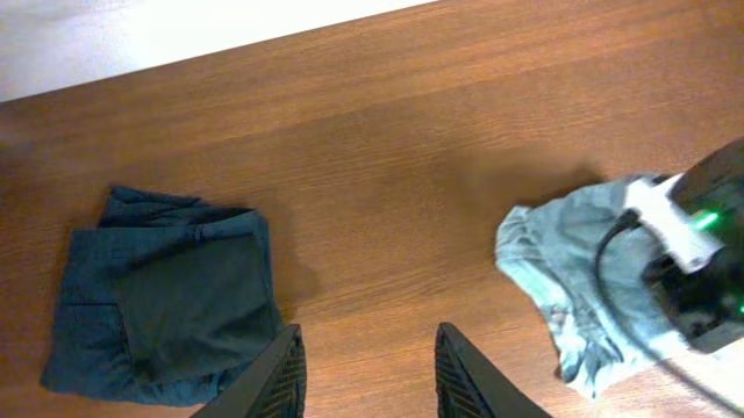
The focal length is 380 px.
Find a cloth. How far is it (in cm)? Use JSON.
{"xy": [551, 233], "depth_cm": 48.6}
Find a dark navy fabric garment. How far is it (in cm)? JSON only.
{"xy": [156, 224], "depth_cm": 49.0}
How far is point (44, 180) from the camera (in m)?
0.551
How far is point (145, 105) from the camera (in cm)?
56.6
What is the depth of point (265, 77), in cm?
56.2
